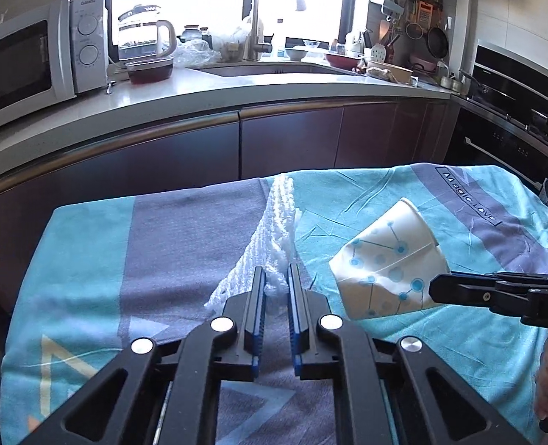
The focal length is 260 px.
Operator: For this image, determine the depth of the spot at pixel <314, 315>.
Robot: about 8.9 cm
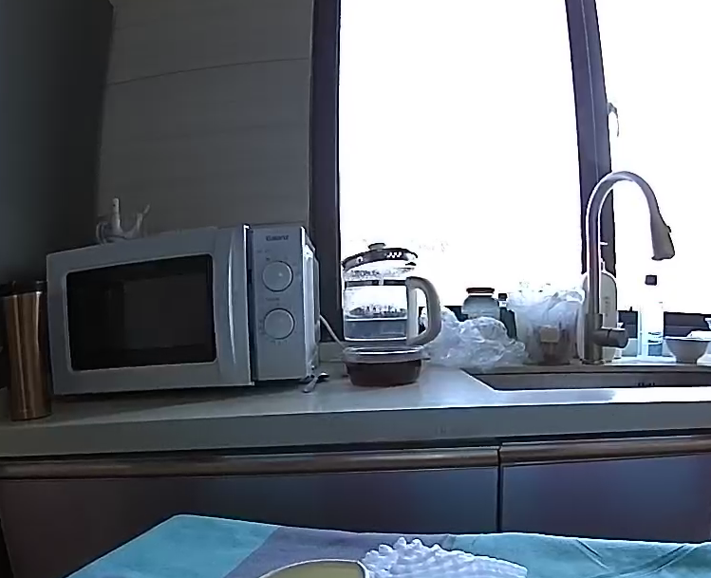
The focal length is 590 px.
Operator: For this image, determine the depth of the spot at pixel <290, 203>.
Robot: about 130.0 cm
